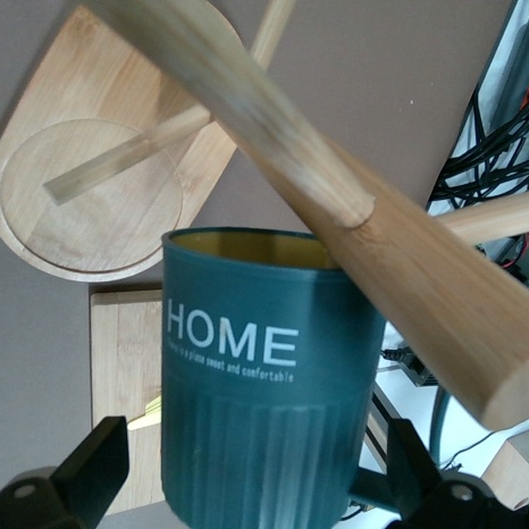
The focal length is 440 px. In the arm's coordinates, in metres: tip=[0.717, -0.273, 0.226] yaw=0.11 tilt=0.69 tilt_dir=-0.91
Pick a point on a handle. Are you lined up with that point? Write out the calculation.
Handle: at (500, 349)
Going straight down, the gripper lands at: (257, 443)
Offset right in the picture: about 0.028 m
Offset up in the picture: about 0.095 m
Picture right, in the arm's axes = (cos(yaw), sin(yaw)) = (cos(0.11), sin(0.11)) = (0.994, 0.110)
Picture up, in the arm's axes = (-sin(yaw), cos(yaw)) = (-0.110, 0.994)
Move = offset right * picture right + offset up * picture up = 0.028 * (0.994, 0.110) + 0.095 * (-0.110, 0.994) = (0.017, 0.098) m
Goal = tip + move = (0.717, -0.273) + (0.017, 0.098) = (0.734, -0.175) m
Distance to move = sqrt(0.017^2 + 0.098^2) = 0.099 m
Lined up (within 0.02 m)? 0.099 >= 0.02, so no
